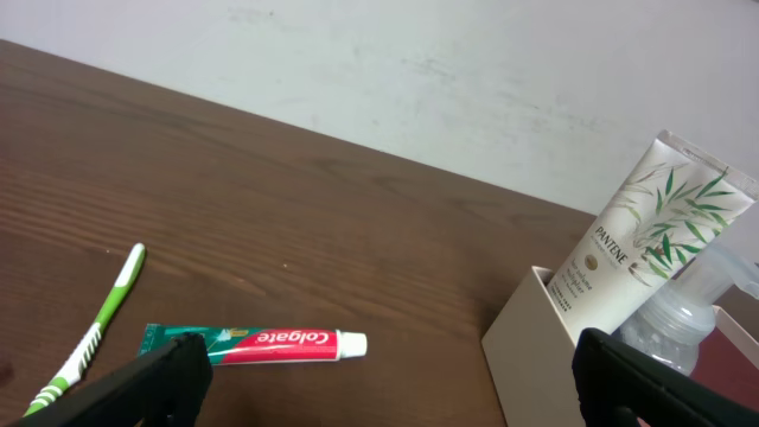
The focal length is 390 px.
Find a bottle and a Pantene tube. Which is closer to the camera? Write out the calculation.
Bottle: at (665, 330), depth ≈ 23.8 cm
Pantene tube: at (683, 195), depth ≈ 21.0 cm
Compare the depths: 21.0 < 23.8
Answer: Pantene tube
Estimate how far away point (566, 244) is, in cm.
54.7
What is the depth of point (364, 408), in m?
0.260
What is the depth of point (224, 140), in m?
0.499
